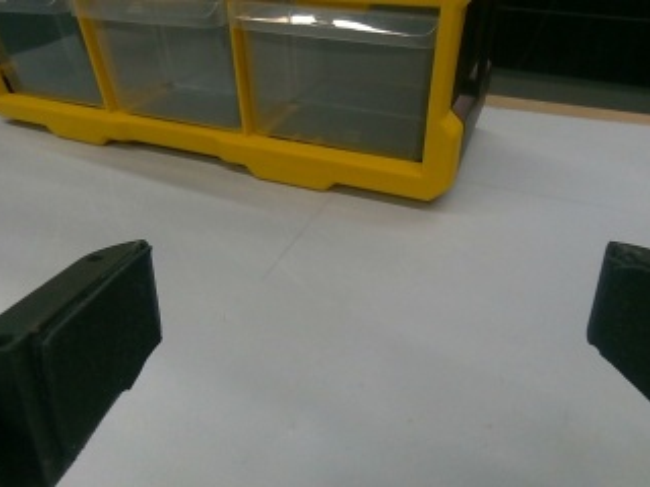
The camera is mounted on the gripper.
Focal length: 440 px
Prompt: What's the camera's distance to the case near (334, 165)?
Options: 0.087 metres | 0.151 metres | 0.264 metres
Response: 0.264 metres

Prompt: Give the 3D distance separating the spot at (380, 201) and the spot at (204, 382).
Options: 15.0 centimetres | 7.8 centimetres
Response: 15.0 centimetres

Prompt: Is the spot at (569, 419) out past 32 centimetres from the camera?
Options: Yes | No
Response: No

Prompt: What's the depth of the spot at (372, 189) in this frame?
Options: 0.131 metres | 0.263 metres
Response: 0.263 metres

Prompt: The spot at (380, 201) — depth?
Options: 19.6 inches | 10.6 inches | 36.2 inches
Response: 10.6 inches

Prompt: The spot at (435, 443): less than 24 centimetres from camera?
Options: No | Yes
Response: Yes

